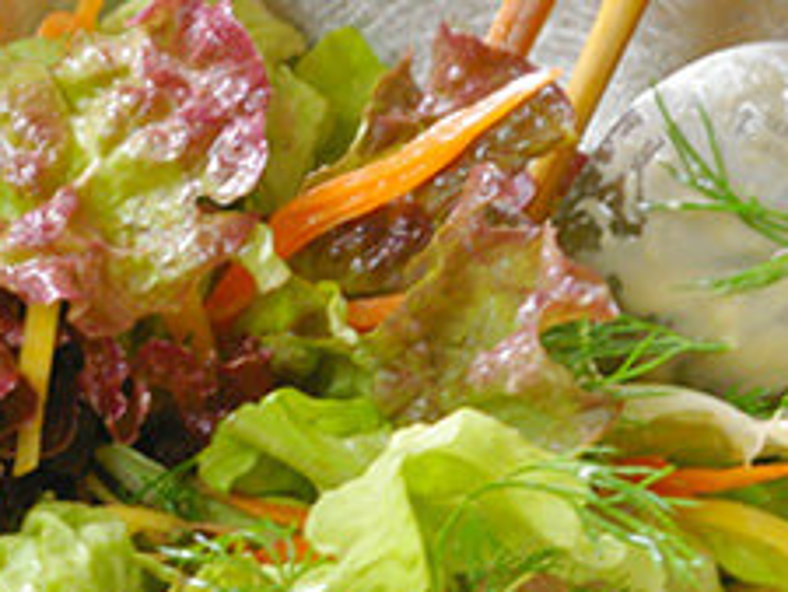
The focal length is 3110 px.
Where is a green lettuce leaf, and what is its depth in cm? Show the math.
Position in the image: (499, 527)
Edge pixels: (313, 506), (712, 572)
Span in pixels = √((712 - 313)² + (572 - 506)²) = 404 px
True span ≈ 5.5 cm
Depth = focal length · true span / span in pixels = 3110 · 5.5 / 404 = 42.3 cm
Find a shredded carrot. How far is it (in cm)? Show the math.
Position in the image: (397, 169)
Edge pixels: (271, 239), (555, 75)
Span in pixels = √((555 - 271)² + (239 - 75)²) = 328 px
True span ≈ 5.1 cm
Depth = focal length · true span / span in pixels = 3110 · 5.1 / 328 = 48.4 cm
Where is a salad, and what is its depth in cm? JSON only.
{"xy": [292, 530], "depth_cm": 44.5}
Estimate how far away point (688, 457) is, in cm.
46.4
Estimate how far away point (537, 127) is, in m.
0.472
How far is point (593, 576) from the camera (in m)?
0.428
